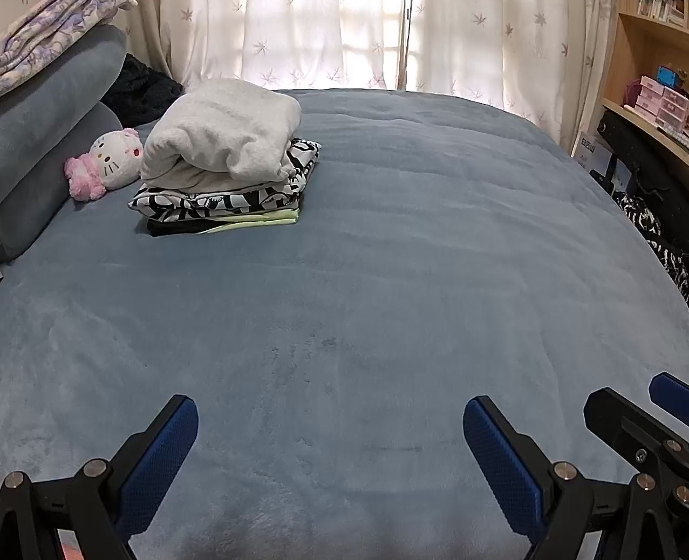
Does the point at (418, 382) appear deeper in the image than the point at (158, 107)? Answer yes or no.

No.

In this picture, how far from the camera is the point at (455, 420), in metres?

0.316

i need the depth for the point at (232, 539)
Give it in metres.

0.212

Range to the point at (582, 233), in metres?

0.610

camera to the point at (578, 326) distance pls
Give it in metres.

0.419

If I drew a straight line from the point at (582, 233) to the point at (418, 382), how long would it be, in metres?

0.576

